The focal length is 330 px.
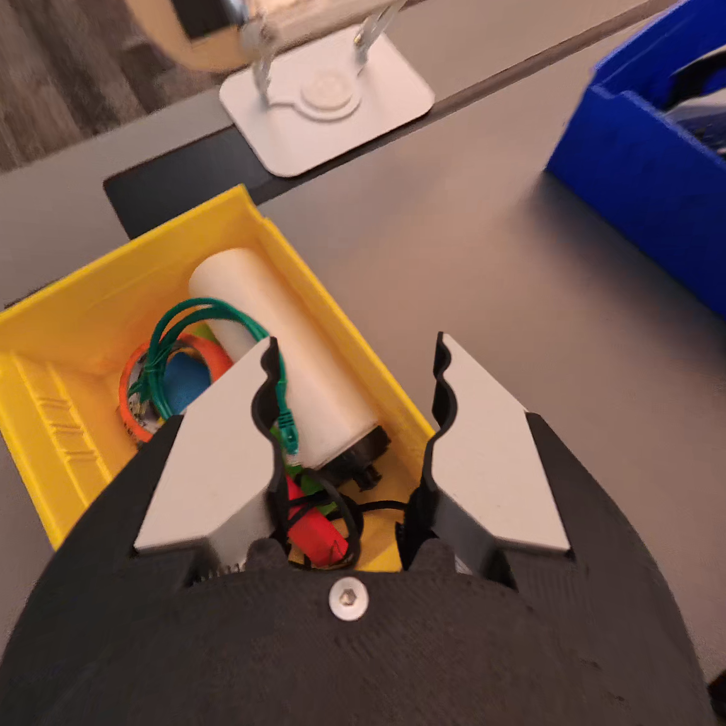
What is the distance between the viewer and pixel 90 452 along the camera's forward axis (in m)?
0.241

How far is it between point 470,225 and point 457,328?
122 mm

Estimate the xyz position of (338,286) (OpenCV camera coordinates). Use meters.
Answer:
(-0.027, -0.078, 0.345)

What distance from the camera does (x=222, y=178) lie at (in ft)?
1.229

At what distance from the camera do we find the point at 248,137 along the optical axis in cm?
38.6

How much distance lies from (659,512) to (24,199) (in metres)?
0.703

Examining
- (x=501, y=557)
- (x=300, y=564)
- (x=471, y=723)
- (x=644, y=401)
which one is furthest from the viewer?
(x=644, y=401)

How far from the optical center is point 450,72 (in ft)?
1.404

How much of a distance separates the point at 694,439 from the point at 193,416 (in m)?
0.422

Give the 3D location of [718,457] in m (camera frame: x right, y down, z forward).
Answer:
(0.325, 0.087, 0.310)

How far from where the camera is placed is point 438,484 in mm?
72

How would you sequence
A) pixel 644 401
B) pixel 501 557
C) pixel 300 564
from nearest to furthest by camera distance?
pixel 501 557 < pixel 300 564 < pixel 644 401

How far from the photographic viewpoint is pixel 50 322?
0.237 meters

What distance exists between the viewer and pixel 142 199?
1.193 feet

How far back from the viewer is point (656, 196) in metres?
0.319

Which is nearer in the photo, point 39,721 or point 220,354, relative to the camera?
point 39,721

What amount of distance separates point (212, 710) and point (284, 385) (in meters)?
0.198

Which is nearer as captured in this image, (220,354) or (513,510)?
(513,510)

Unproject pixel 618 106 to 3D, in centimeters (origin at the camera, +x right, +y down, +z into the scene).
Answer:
(22.1, -22.2, 29.6)

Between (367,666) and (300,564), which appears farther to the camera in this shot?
(300,564)

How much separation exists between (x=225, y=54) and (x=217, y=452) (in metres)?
0.308

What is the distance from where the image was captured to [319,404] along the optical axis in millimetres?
238

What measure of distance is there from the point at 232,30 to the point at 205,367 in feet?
0.824
